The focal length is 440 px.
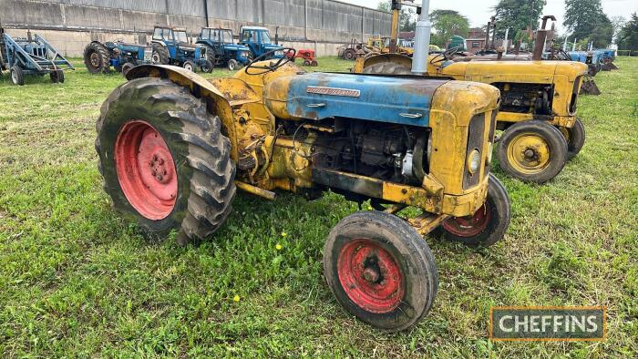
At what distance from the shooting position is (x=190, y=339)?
2.40 metres

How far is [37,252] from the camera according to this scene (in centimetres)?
320

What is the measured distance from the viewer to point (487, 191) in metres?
3.21

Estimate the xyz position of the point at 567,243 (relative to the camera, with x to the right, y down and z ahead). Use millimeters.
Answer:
(2045, 529, 3607)

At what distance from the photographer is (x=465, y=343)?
2471 mm

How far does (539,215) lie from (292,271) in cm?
256

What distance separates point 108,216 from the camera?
3771 mm

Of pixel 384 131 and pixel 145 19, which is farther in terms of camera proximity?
pixel 145 19

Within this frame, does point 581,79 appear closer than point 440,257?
No

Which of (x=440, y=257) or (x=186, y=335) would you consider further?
(x=440, y=257)

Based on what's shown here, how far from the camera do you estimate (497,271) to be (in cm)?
322

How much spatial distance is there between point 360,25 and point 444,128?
4256 cm

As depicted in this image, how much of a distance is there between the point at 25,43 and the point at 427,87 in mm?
14151

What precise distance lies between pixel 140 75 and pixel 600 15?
91.3 meters

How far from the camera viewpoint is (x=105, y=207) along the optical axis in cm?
396

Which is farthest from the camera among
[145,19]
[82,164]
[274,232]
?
[145,19]

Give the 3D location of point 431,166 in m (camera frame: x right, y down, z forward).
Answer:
(0.70, -0.08, 2.71)

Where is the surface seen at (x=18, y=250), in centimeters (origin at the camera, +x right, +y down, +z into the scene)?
(-221, 52, 322)

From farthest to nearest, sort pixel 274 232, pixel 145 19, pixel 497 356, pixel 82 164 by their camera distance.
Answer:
pixel 145 19, pixel 82 164, pixel 274 232, pixel 497 356

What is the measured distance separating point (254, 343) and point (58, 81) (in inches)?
513

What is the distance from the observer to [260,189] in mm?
3410

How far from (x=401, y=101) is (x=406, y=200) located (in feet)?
2.07

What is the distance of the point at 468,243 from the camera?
3531mm
